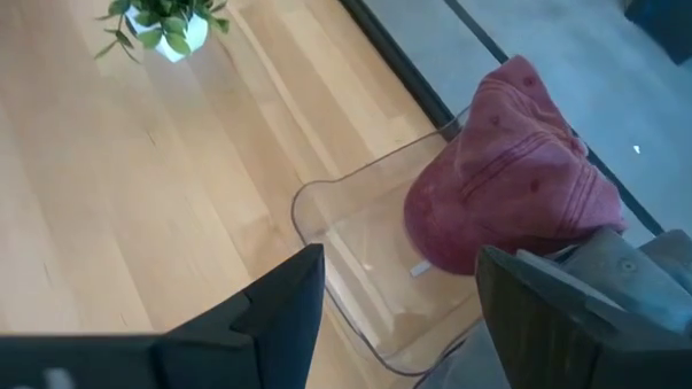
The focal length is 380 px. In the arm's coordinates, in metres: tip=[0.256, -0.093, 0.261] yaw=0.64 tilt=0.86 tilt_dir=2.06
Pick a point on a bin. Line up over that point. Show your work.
Bin: pixel (357, 275)
Going straight down, the gripper lands at: (324, 362)
Error right in the image: about 0.029 m
Error up in the image: about 0.084 m
Image right, in the arm's axes = (cos(yaw), sin(yaw)) = (cos(0.64), sin(0.64)) = (0.802, 0.597)
Image up, in the arm's axes = (-sin(yaw), cos(yaw)) = (-0.597, 0.802)
Move = error right * image right + error up * image up = 0.029 * (0.802, 0.597) + 0.084 * (-0.597, 0.802) = (-0.027, 0.085) m
Target = tip + move = (0.256, -0.093) + (-0.027, 0.085) = (0.229, -0.008) m
Length of the move = sqrt((-0.027)^2 + 0.085^2) = 0.089 m
Lined up before the move (within 0.02 m)? 0.089 >= 0.02, so no
